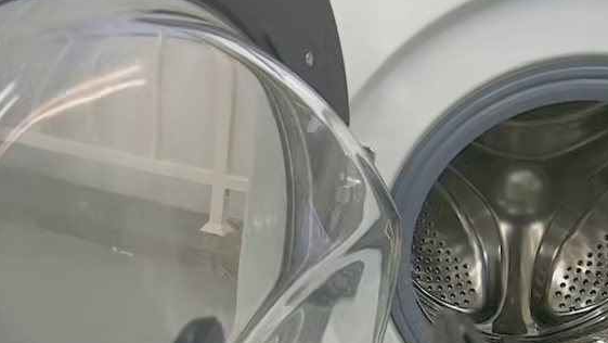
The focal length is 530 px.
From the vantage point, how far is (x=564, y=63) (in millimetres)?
384

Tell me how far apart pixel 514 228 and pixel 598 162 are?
0.132 m

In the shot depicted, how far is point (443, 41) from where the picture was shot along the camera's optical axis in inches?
15.92

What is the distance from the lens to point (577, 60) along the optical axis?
381mm

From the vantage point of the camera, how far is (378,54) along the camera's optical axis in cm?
41.6

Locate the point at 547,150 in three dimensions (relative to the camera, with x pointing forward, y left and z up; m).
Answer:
(0.633, -0.295, 0.025)

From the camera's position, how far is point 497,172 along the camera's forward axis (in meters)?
0.652

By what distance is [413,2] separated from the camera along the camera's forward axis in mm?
403

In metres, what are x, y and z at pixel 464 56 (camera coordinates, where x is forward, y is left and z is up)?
(0.401, -0.120, 0.084)

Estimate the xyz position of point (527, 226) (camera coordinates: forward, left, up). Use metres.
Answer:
(0.685, -0.296, -0.073)

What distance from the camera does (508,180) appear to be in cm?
66.3

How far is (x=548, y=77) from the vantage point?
0.386m

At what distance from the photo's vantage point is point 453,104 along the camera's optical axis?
40.8 cm
